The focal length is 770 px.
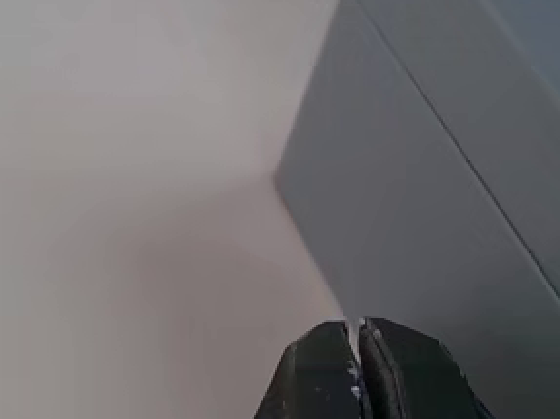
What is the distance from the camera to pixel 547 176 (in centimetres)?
8.1

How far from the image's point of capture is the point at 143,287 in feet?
0.378

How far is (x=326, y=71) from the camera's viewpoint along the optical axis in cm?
11.5

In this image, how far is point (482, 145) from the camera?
0.089 metres

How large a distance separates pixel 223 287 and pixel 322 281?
1.7 cm

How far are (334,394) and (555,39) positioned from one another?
0.045m

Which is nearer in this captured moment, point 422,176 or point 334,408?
point 334,408

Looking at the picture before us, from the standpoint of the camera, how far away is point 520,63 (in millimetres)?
82

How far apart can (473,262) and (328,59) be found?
0.126ft

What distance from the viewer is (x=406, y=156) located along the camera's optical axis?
102mm

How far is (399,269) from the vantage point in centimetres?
10.8

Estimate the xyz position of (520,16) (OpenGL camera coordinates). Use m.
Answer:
(0.026, 0.021, -0.085)

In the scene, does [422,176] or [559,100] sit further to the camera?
[422,176]

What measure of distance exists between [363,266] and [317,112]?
2.5cm

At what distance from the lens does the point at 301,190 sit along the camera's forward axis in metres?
0.128

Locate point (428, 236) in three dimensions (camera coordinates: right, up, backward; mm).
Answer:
(19, -4, -101)

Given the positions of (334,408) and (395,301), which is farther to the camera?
(395,301)

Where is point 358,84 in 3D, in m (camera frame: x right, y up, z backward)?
(0.011, 0.017, -0.109)

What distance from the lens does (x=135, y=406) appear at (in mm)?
103
